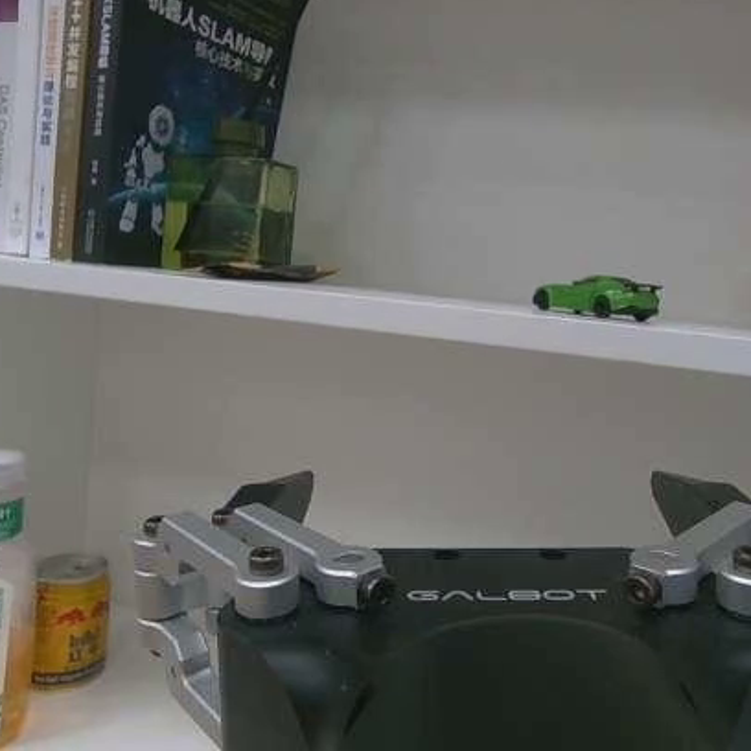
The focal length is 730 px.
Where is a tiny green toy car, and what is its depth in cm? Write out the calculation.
Pixel: (595, 297)
Edge pixels: (537, 290), (659, 301)
Span in the image = √((659 - 537)² + (301 - 290)²) = 122 px
Real span ≈ 7.5 cm
Distance = focal length · real span / span in the image = 730 · 7.5 / 122 = 44.9 cm
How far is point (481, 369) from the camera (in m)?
0.621
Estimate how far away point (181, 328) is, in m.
0.698
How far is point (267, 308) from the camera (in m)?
0.409
